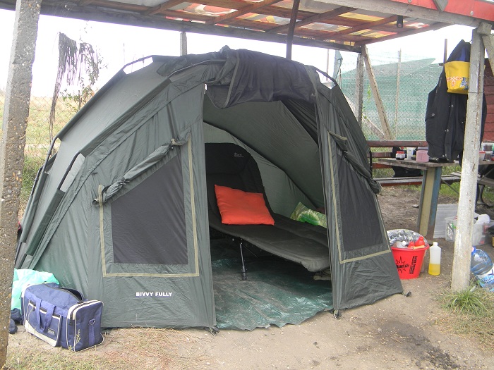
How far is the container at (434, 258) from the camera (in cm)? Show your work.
Edges: (435, 241), (434, 275)
Actual size ≈ 28.6 cm
Size in the image = √((435 - 434)² + (275 - 241)²) = 34 px
Focal length ≈ 580 px
Distance from the camera = focal length · actual size / size in the image = 580 · 28.6 / 34 = 487.9 cm
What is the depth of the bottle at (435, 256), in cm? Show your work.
Edges: (435, 241), (433, 275)
Actual size ≈ 28.6 cm
Size in the image = √((435 - 433)² + (275 - 241)²) = 34 px
Distance from the camera = focal length · actual size / size in the image = 580 · 28.6 / 34 = 487.9 cm
